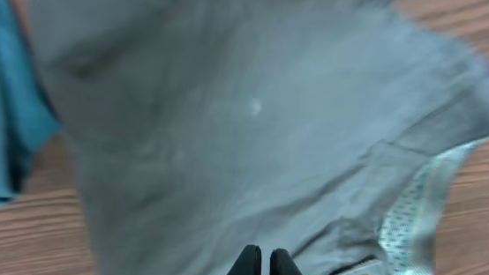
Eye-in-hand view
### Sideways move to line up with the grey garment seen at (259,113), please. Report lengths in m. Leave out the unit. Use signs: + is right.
-0.005

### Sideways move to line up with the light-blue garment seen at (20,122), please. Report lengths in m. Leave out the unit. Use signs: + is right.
-0.152

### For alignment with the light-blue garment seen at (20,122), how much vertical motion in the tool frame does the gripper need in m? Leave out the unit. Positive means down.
-0.015

